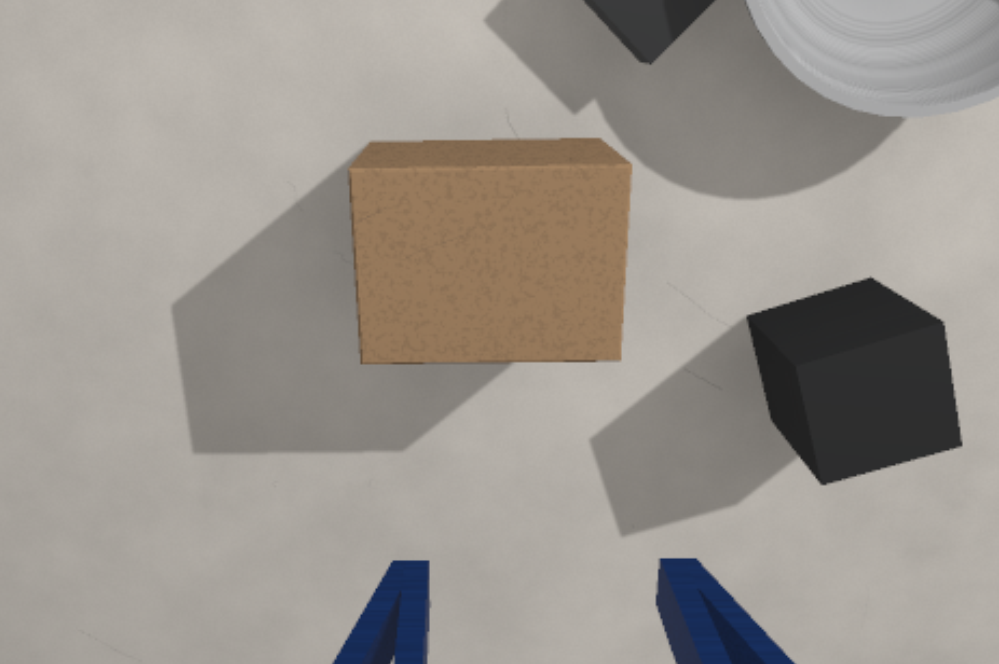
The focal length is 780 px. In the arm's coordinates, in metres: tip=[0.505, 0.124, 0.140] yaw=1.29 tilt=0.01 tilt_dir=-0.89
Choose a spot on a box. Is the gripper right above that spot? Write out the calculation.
Box: pixel (490, 251)
Going straight down, the gripper lands at: (500, 283)
Gap right in the image ≈ -0.002 m
Gap up in the image ≈ 0.009 m
Image right, in the arm's axes = (cos(yaw), sin(yaw)) = (cos(1.29), sin(1.29)) = (0.277, 0.961)
Image up, in the arm's axes = (-sin(yaw), cos(yaw)) = (-0.961, 0.277)
Move = gap right × image right + gap up × image up = -0.002 × (0.277, 0.961) + 0.009 × (-0.961, 0.277) = (-0.009, 0.001) m
New position = tip + move = (0.505, 0.124) + (-0.009, 0.001) = (0.496, 0.125) m
Length of the move = √((-0.009)² + 0.001²) = 0.009 m
Lined up (within 0.02 m)? 0.009 < 0.02, so yes
